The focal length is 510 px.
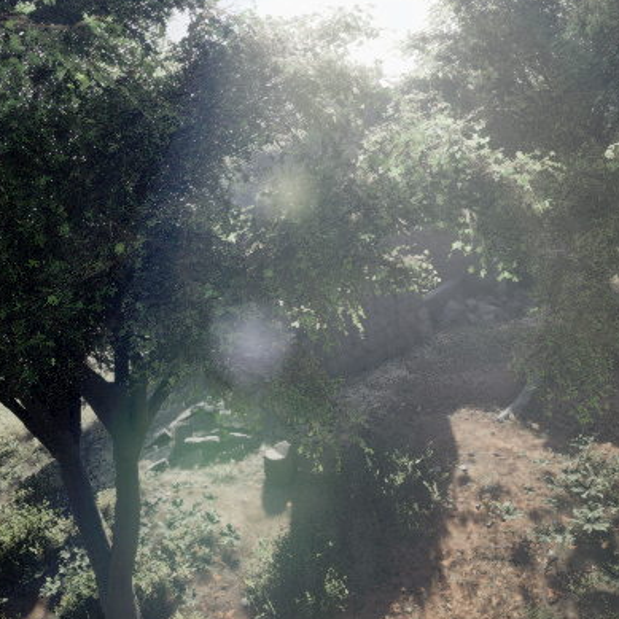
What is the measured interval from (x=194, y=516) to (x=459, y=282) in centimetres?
1373

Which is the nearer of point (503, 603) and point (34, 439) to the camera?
point (503, 603)

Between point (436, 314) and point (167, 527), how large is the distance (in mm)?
12240

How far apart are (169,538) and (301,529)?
2.01 metres

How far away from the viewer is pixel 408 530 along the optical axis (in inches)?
303

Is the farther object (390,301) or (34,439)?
(390,301)

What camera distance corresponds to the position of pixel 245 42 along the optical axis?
11.8 feet

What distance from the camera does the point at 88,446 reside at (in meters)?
11.5

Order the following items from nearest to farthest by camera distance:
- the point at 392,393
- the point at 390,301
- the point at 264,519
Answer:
the point at 264,519 < the point at 392,393 < the point at 390,301

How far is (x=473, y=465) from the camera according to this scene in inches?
345

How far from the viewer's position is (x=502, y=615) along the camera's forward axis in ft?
21.7

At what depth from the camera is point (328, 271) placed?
398 centimetres

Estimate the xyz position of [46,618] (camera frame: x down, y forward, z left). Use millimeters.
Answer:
(4212, 7278, 3658)

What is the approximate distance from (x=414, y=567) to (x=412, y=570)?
5 centimetres

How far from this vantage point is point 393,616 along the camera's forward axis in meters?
6.84

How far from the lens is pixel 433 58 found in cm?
878

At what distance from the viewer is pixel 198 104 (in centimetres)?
377

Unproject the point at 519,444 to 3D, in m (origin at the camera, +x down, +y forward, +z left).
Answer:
(2.17, 9.05, -3.44)

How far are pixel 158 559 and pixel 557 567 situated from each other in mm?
5369

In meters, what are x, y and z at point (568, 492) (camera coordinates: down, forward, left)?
(2.53, 7.87, -3.64)

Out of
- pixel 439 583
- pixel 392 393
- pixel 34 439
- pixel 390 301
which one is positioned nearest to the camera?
pixel 439 583

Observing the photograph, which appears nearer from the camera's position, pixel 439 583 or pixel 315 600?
pixel 315 600

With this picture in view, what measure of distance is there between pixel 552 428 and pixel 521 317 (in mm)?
8008
